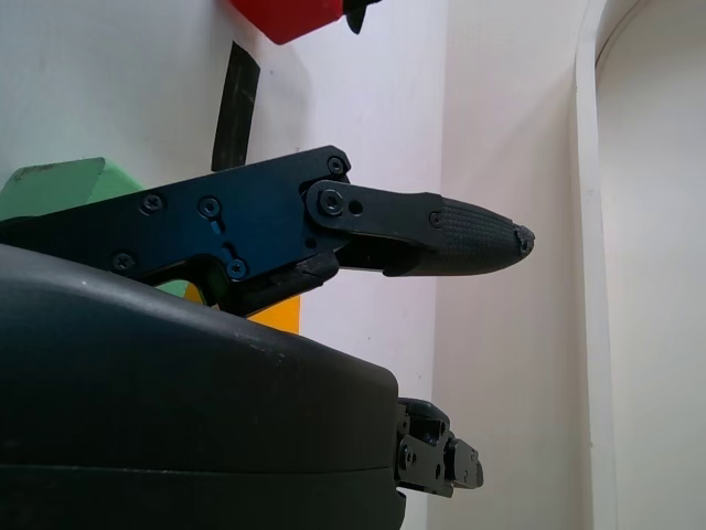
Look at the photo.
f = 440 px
**Question:** From this vantage point, how far off is the point at <652, 25>?
**Answer:** 88.8 cm

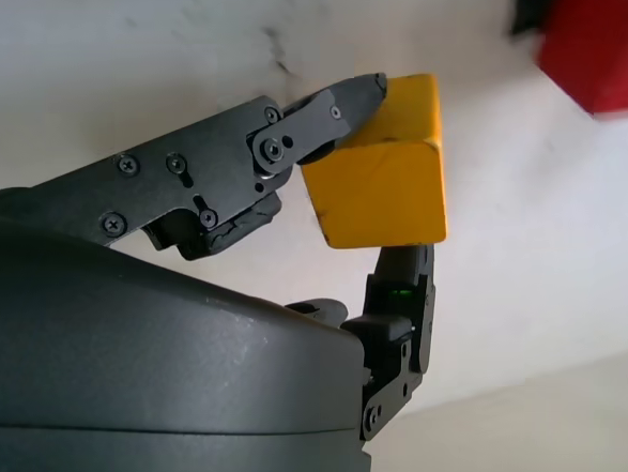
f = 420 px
**Question:** From this vantage point, how far off is the point at <323, 264>?
**Answer:** 30.1 cm

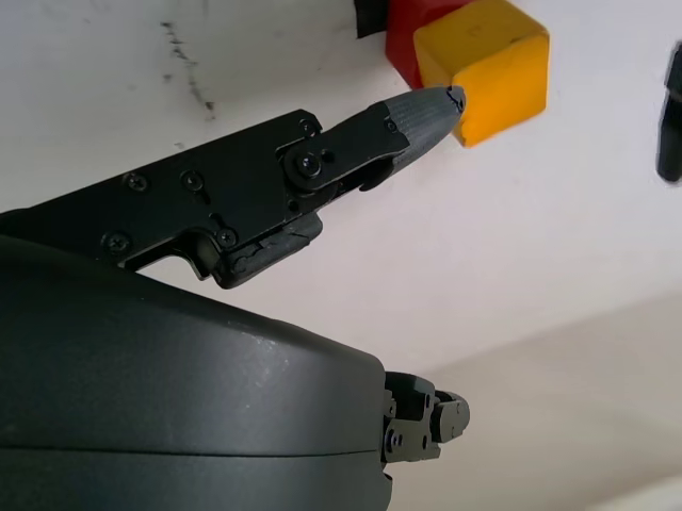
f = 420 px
**Question:** From this vantage point, how far off is the point at <460, 158>?
**Answer:** 35.0 cm

